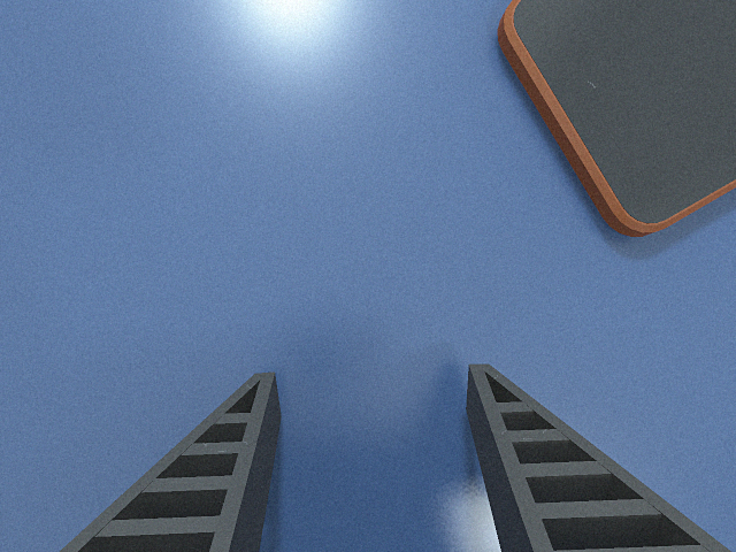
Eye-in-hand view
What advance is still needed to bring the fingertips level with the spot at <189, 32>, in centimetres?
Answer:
5.5
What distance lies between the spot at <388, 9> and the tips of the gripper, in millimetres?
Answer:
101
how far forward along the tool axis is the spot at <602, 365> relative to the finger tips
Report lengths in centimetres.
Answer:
1.2
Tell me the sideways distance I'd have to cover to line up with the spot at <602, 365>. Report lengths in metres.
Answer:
0.059 to the right
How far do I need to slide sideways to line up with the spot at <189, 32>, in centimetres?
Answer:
4.6 to the left
